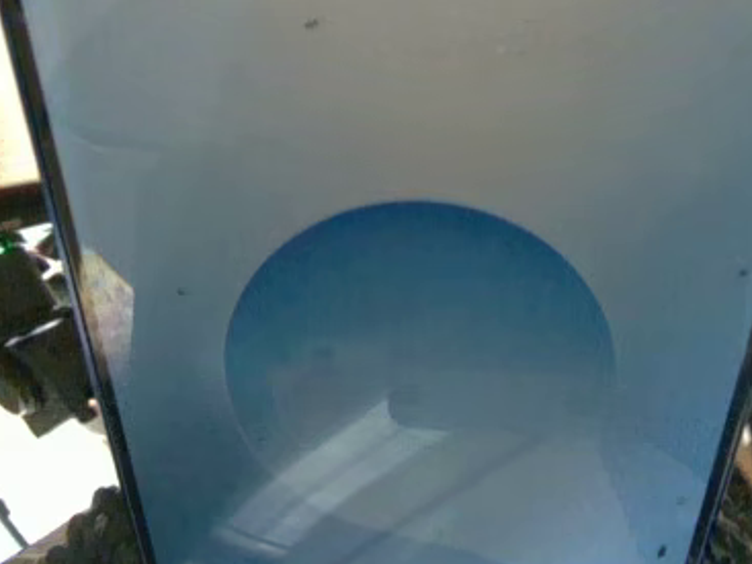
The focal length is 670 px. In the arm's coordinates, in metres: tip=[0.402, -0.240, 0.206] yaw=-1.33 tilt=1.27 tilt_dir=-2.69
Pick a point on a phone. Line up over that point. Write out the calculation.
Phone: at (433, 148)
Going straight down, the gripper lands at: (425, 532)
Offset right in the picture ≈ 0.029 m
Offset up in the picture ≈ 0.030 m
Picture right, in the arm's axes = (cos(yaw), sin(yaw)) = (cos(-1.33), sin(-1.33)) = (0.238, -0.971)
Picture up, in the arm's axes = (-sin(yaw), cos(yaw)) = (0.971, 0.238)
Move = offset right * picture right + offset up * picture up = 0.029 * (0.238, -0.971) + 0.030 * (0.971, 0.238) = (0.036, -0.021) m
Target = tip + move = (0.402, -0.240) + (0.036, -0.021) = (0.438, -0.261) m
Length of the move = sqrt(0.036^2 + (-0.021)^2) = 0.042 m
Already lined up (within 0.02 m)? 0.042 >= 0.02, so no
